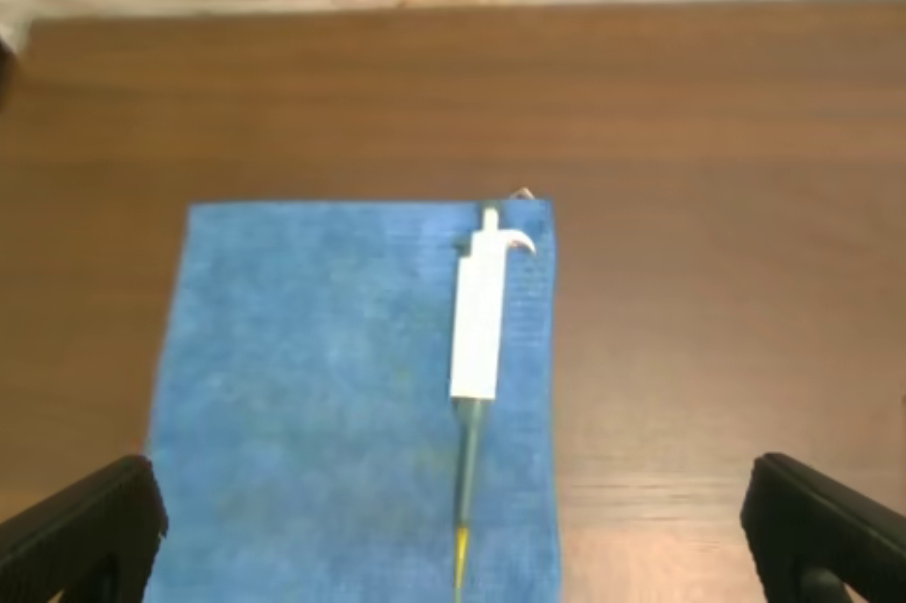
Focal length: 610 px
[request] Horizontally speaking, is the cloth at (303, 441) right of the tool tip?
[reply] no
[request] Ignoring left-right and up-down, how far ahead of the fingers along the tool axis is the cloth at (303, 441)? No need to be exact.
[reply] 24 centimeters
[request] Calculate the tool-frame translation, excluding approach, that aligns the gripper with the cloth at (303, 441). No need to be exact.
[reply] 11 centimeters left, then 22 centimeters down
